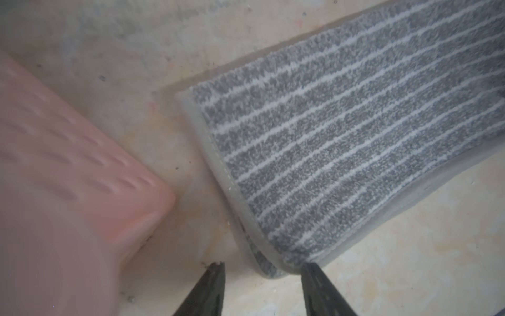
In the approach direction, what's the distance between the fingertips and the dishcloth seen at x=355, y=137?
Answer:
4.6 centimeters.
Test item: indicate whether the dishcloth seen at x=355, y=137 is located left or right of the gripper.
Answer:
Right.
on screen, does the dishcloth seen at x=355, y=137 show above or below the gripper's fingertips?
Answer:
Above.
